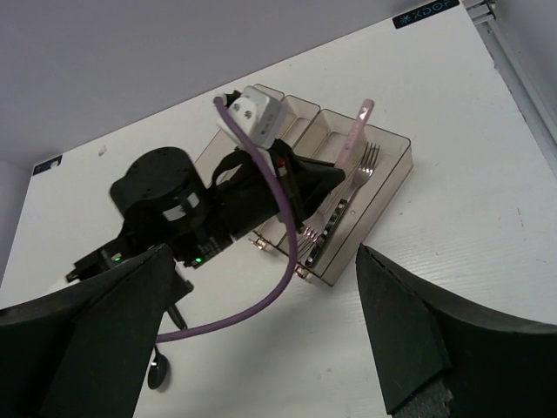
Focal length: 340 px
Tell me the sideways offset of the silver fork at column 316, row 225 relative to the end effector. Answer in centimeters.
Answer: right by 6.3
How deep is the silver fork at column 316, row 225 relative to the fingertips, in the gripper's pointing direction? Answer in centimeters.
Answer: 23.7
